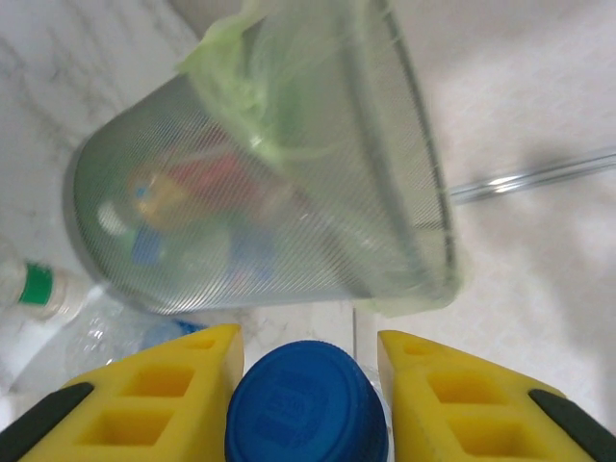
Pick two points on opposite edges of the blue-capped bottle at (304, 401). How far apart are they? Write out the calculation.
Physical span ≈ 3.1 cm
Edges: (231, 401), (379, 401)
Span in pixels = 379 - 231 = 148 px
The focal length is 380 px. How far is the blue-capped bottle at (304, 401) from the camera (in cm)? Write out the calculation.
Distance from the camera = focal length × physical span / span in pixels = 380 × 3.1 / 148 = 8.0 cm
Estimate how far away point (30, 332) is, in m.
0.282
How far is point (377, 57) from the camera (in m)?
0.368
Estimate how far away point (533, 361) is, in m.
0.686
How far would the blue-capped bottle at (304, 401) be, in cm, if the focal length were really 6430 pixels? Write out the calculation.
Distance from the camera = focal length × physical span / span in pixels = 6430 × 3.1 / 148 = 134.7 cm
